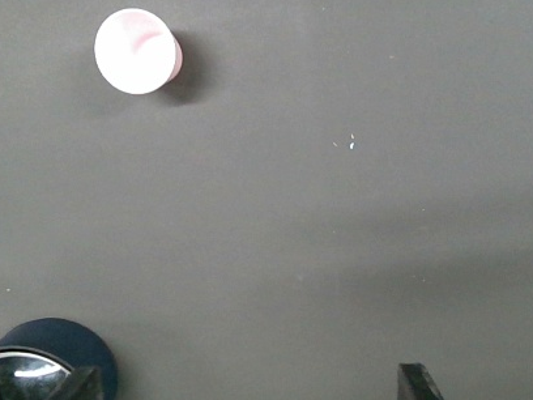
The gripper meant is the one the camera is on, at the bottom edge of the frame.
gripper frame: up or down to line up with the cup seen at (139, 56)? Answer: Up.
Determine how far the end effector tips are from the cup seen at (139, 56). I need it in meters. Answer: Approximately 0.419 meters.
